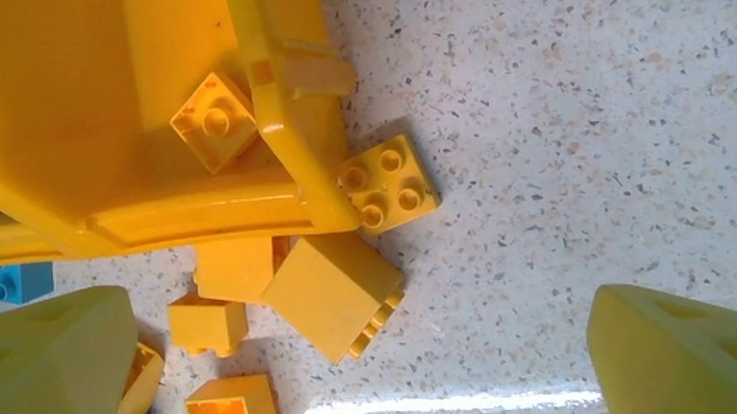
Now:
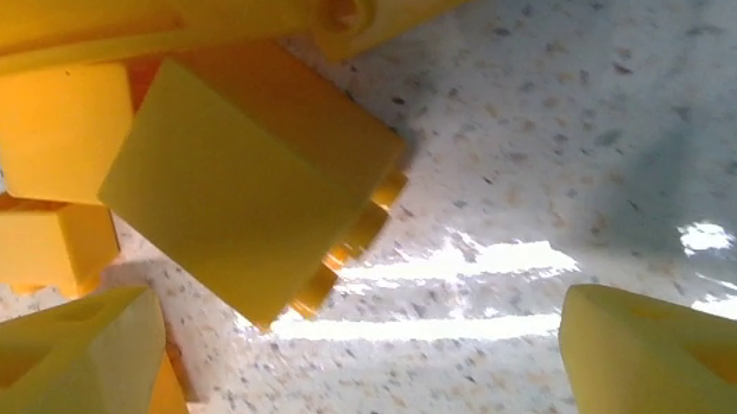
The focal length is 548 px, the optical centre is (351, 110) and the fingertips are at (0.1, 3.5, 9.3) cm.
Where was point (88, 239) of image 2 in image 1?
[235, 322]
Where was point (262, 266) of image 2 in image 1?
[336, 332]
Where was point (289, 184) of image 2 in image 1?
[350, 294]
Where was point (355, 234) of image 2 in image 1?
[378, 318]
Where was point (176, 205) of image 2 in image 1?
[298, 302]
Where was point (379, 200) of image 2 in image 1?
[390, 302]
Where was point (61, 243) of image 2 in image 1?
[224, 323]
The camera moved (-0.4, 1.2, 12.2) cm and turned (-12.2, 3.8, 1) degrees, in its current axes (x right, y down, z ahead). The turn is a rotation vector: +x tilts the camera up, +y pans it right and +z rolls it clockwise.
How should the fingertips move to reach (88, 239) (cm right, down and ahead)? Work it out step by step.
Match in image 1: (235, 322)
Lens distortion: small
Corrected for the turn = (235, 322) rotated by (12.2, -3.8, -1) degrees = (207, 201)
Disparity in x = 207 - 88 = 119 px
Pixels from centre = 207 - 351 = -144 px
Depth = (focal length * move right - pixels from centre * move ahead) / disparity = (548 * (-0.4) - (-144) * 12.2) / 119 = (-219.2 - (-1756.8)) / 119 = 1537.6 / 119 = 12.9 cm
Right of the camera = (x - centre x) * depth / focal length = (88 - 351) * 12.9 / 548 = -6.2 cm
Down from the camera = (y - centre y) * depth / focal length = (239 - 110) * 12.9 / 548 = 3.0 cm
From the fingertips = (right, down, depth) - fingertips = (-6.2, 3.0, 12.9) - (0.1, 3.5, 9.3) = (-6.3, -0.5, 3.6) cm
Between the fingers? no
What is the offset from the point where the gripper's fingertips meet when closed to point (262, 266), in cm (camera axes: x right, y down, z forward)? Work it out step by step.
Match in image 1: (336, 332)
Lens distortion: small
Corrected for the turn = (336, 332) rotated by (12.2, -3.8, -1) degrees = (304, 206)
Disparity in y = 206 - 266 = -60 px
Pixels from centre = 206 - 110 = 96 px
Depth = (focal length * move down - pixels from centre * move ahead) / disparity = (548 * 1.2 - 96 * 12.2) / (-60) = (657.6 - 1171.2) / (-60) = -513.6 / (-60) = 8.6 cm
Right of the camera = (x - centre x) * depth / focal length = (262 - 351) * 8.6 / 548 = -1.4 cm
Down from the camera = (y - centre y) * depth / focal length = (266 - 110) * 8.6 / 548 = 2.4 cm
From the fingertips = (right, down, depth) - fingertips = (-1.4, 2.4, 8.6) - (0.1, 3.5, 9.3) = (-1.5, -1.1, -0.7) cm
Between the fingers? maybe
